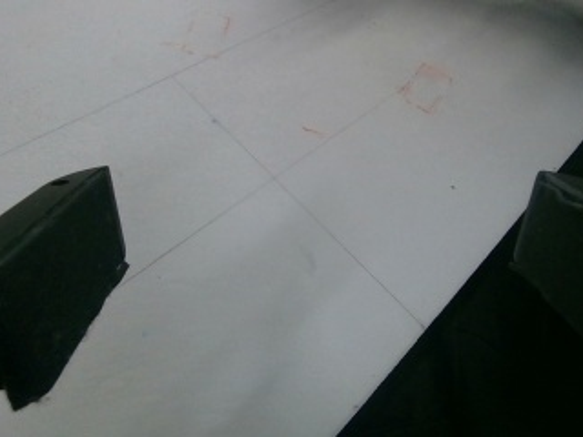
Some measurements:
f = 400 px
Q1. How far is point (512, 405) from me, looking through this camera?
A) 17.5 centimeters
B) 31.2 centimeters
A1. A

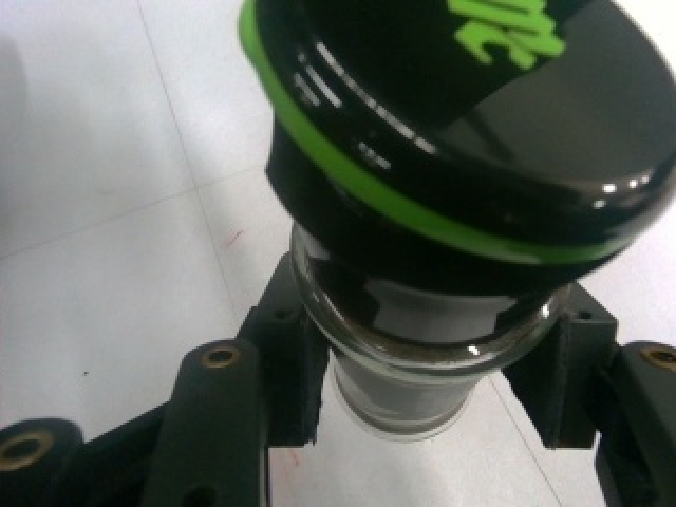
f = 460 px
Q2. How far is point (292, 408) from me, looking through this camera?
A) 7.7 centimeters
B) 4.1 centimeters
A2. A

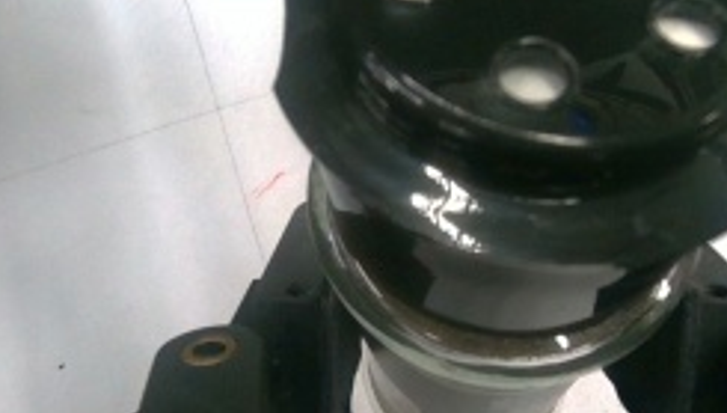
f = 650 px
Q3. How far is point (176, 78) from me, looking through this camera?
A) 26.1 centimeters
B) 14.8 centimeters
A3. A

